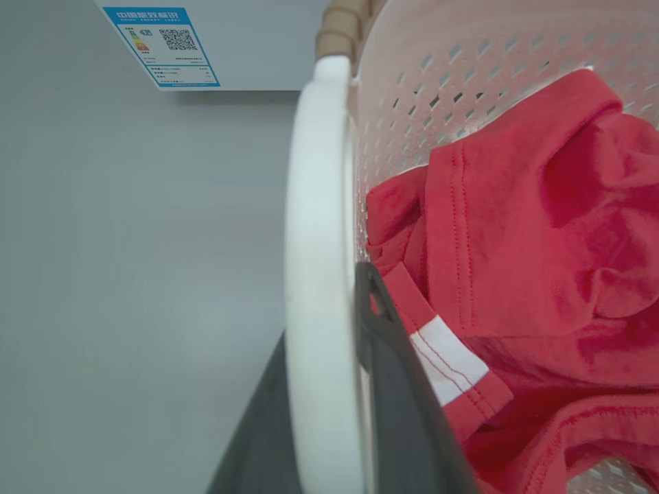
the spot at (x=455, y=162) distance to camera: 13.8 centimeters.
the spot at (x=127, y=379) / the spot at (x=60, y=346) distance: 5.6 centimeters.
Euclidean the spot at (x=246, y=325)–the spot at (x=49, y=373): 13.9 centimeters.
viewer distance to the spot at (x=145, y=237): 26.0 centimeters.
